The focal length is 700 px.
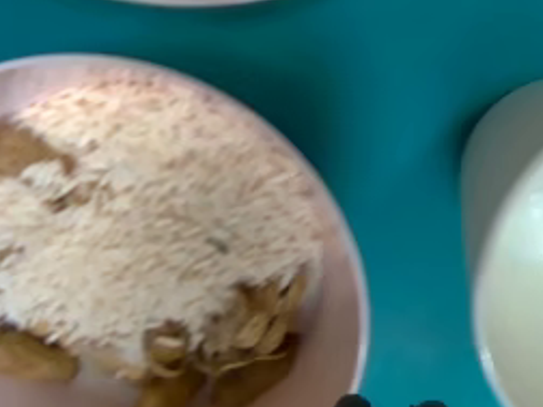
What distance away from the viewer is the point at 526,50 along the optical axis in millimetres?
183

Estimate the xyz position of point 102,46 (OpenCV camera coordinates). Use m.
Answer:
(-0.044, -0.042, 0.197)

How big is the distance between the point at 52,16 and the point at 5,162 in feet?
0.143

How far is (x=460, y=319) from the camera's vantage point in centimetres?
20.9

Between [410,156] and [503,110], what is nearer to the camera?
[503,110]

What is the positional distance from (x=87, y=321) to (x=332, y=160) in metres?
0.078

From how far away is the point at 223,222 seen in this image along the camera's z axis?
0.187 metres

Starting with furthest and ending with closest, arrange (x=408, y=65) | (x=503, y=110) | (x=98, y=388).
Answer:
(x=98, y=388)
(x=408, y=65)
(x=503, y=110)

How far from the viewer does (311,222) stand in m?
0.192

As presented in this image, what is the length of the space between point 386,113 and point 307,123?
0.022 meters

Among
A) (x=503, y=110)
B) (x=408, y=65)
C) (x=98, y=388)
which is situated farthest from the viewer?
(x=98, y=388)

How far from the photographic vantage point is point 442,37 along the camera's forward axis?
185 millimetres

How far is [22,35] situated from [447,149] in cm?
11.9

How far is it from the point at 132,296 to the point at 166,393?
0.114ft

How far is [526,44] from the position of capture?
0.182 m

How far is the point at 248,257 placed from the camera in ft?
0.624

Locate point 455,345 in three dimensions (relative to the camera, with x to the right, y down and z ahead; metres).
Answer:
(0.057, 0.044, 0.212)

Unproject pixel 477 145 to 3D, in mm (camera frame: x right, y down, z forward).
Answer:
(52, -15, 172)

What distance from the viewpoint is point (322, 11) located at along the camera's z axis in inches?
7.37

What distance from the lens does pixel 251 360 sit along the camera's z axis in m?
0.198

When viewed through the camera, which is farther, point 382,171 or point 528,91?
point 382,171

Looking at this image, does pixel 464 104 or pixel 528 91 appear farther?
pixel 464 104
